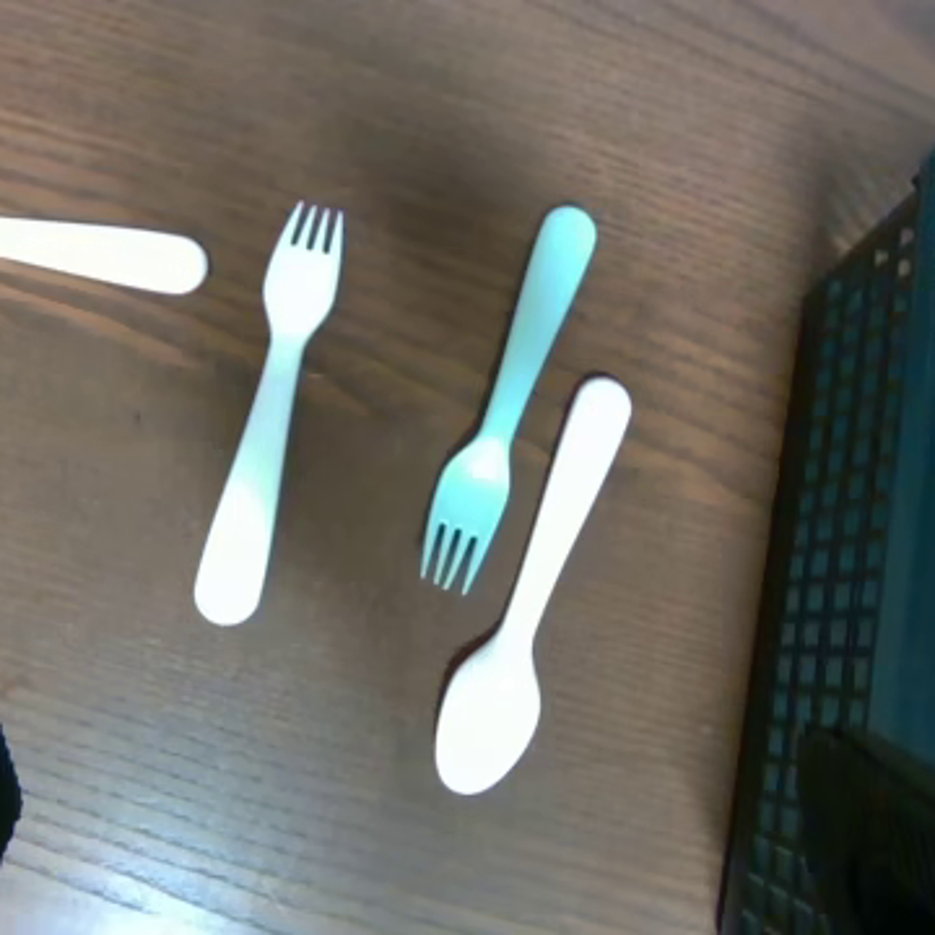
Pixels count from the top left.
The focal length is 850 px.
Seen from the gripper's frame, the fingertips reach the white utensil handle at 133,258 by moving 10 centimetres to the left, 1 centimetre up and 24 centimetres forward.
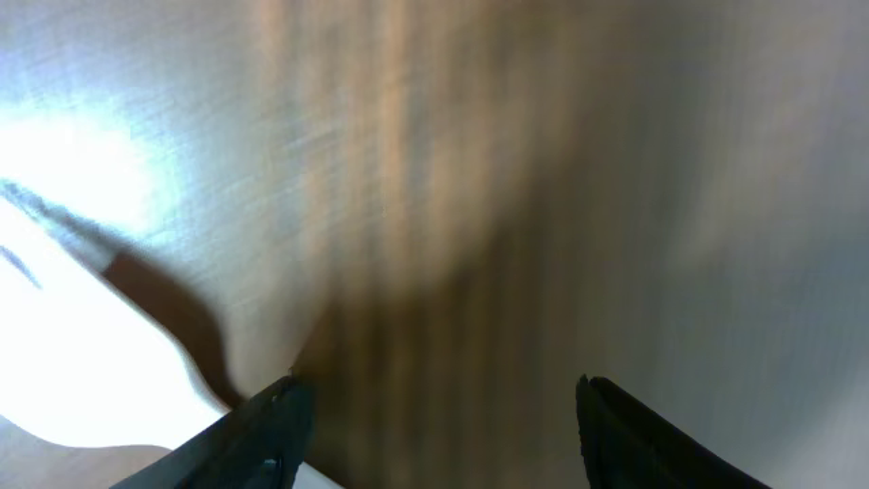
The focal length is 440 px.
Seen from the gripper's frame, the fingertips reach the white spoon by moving 7 centimetres to the left, 1 centimetre up and 1 centimetre back.
